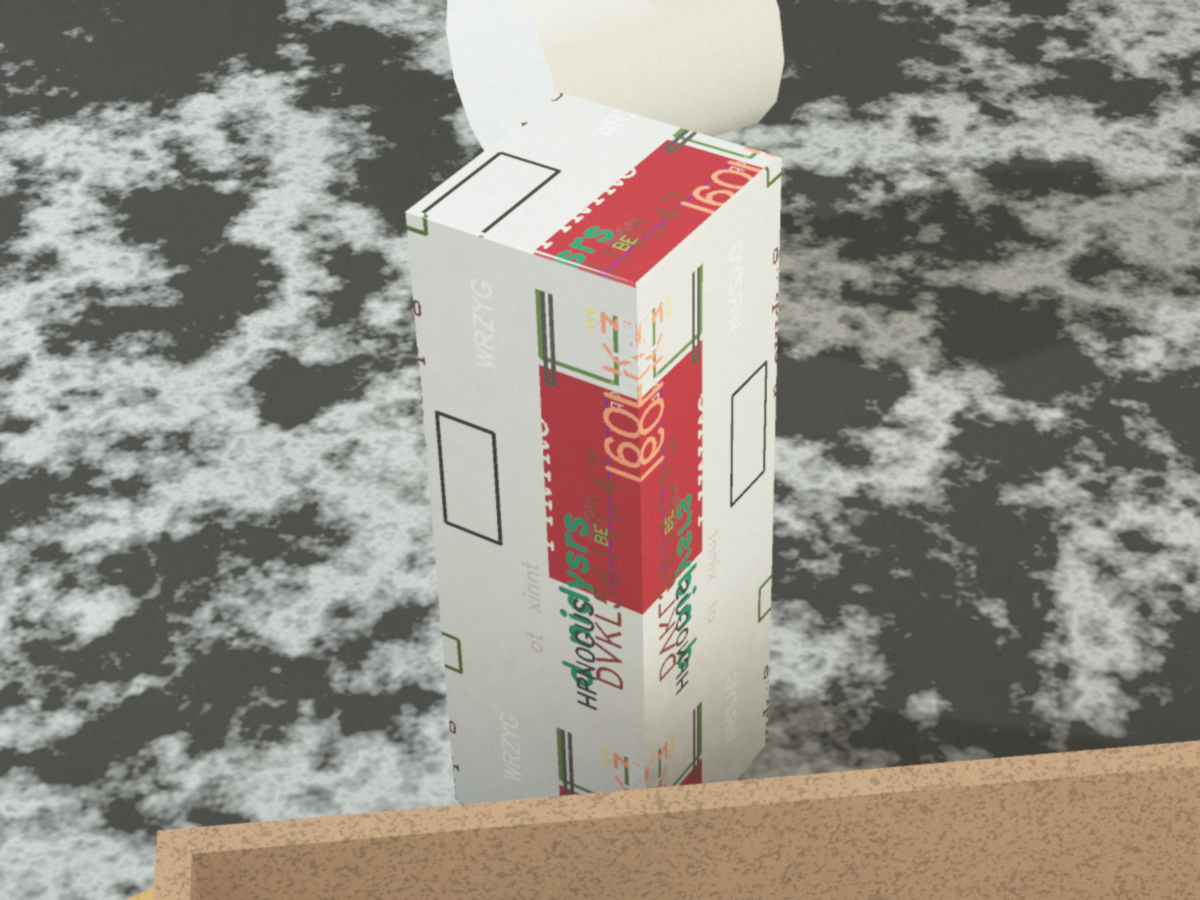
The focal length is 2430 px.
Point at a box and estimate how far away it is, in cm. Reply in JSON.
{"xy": [601, 451], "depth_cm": 60.9}
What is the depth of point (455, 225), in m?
0.60
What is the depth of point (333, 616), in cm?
79.6
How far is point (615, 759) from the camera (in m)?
0.67
